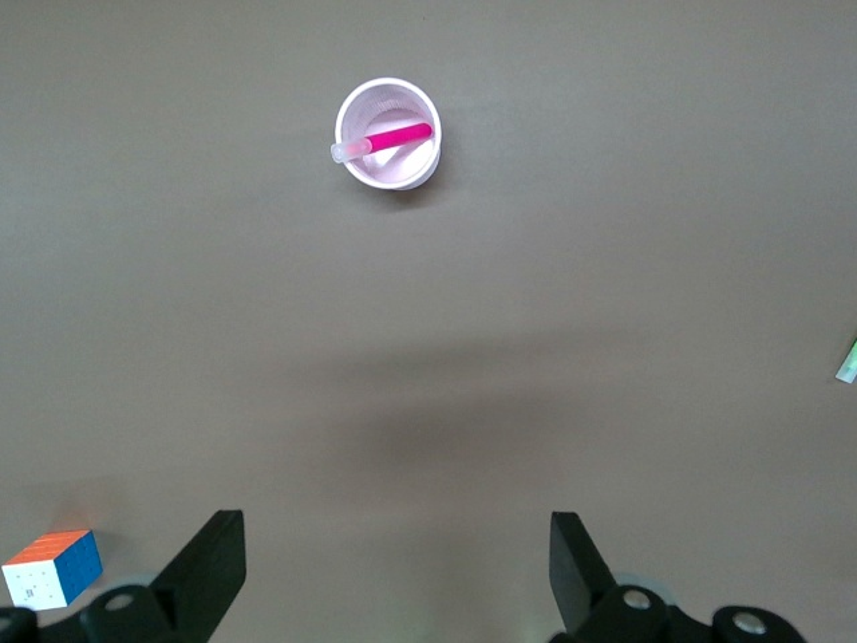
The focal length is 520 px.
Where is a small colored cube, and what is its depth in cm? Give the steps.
Position in the image: (51, 572)
Endpoints: (42, 536), (65, 606)
Apparent size = sqrt((65 - 42)**2 + (606 - 536)**2) = 74 px
Actual size ~ 8.7 cm
Distance = focal length * actual size / apparent size = 520 * 8.7 / 74 = 61.1 cm
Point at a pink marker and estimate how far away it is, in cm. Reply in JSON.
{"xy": [343, 153], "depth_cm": 42.2}
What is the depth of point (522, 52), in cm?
50.7
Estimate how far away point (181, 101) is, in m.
0.524
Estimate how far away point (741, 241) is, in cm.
53.5
